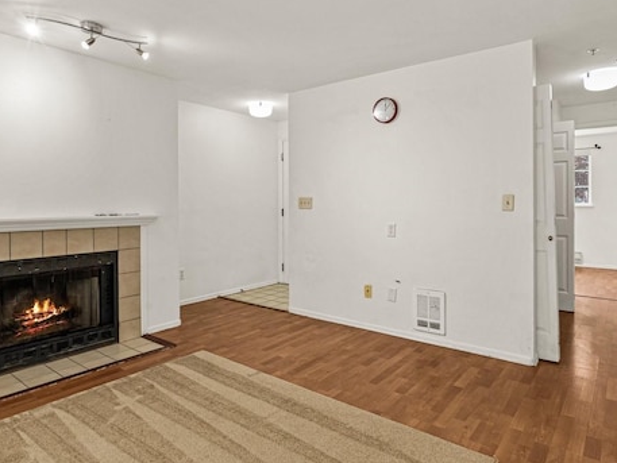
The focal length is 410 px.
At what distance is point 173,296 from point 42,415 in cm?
181

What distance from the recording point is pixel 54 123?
324cm

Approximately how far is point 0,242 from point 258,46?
2.48 meters

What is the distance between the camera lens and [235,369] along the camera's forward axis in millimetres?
3125

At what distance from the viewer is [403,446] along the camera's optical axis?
2.17 metres

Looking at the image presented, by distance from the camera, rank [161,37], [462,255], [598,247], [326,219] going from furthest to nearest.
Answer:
[598,247] → [326,219] → [462,255] → [161,37]

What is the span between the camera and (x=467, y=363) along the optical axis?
3.31 m

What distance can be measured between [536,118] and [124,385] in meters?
3.69

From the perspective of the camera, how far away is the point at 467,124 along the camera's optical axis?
3448mm

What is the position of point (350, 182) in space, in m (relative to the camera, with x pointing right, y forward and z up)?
(0.43, 4.23, 0.51)

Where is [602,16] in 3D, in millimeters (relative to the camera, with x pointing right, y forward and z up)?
(1998, 2775, 1465)

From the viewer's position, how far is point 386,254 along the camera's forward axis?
4010mm

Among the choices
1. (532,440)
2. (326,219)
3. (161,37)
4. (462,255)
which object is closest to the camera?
(532,440)

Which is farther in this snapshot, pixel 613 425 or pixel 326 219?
pixel 326 219

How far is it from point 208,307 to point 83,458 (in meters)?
2.97

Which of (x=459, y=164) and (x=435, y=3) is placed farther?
(x=459, y=164)

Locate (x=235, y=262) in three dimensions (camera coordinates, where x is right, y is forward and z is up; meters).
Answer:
(-1.04, 5.76, -0.43)

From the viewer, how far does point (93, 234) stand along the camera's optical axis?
3514 mm

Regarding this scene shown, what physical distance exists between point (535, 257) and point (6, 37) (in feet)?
14.5

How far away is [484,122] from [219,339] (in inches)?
118

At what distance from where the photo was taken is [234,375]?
300 centimetres

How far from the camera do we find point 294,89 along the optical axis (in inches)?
178
